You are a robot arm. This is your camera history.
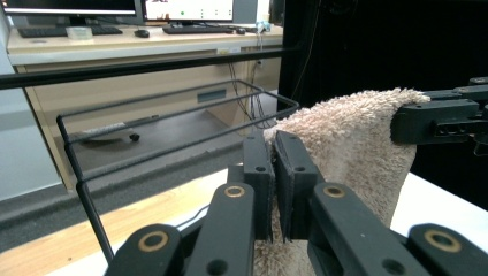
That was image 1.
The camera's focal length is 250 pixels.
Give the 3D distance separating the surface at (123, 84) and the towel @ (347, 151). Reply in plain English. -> Roughly 136.3 cm in a straight line.
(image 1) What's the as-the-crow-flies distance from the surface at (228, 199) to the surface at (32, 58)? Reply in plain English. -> Straight line: 130.1 cm.
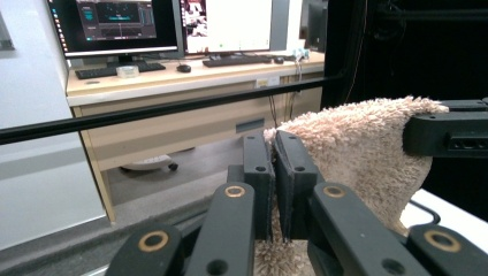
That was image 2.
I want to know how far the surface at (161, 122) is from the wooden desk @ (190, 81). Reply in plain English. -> The distance is about 26.7 cm.
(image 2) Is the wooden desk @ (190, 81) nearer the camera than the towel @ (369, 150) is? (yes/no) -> no
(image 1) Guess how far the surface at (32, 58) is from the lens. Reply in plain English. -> I'd say 99.5 cm.
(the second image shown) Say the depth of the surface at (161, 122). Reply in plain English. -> Its depth is about 131.6 cm.
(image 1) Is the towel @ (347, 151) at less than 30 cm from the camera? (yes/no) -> yes
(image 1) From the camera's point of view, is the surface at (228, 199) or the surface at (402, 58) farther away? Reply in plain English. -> The surface at (402, 58), it's more distant.
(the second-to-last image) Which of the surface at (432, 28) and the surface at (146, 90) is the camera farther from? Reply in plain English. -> The surface at (146, 90), by depth.
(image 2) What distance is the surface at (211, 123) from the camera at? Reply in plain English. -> That's 147.7 cm.
